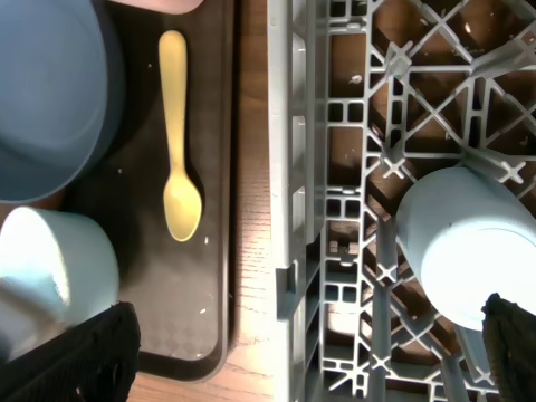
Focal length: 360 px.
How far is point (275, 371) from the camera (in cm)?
20.1
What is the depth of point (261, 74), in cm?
26.5
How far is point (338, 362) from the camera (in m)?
0.290
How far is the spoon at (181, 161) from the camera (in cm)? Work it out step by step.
Physical size: about 16.0 cm
Opposite edges: (177, 31), (184, 240)
Size in the image = sqrt((184 - 177)^2 + (240 - 31)^2) = 209 px
Depth = focal length * physical size / size in the image = 360 * 16.0 / 209 = 27.6 cm
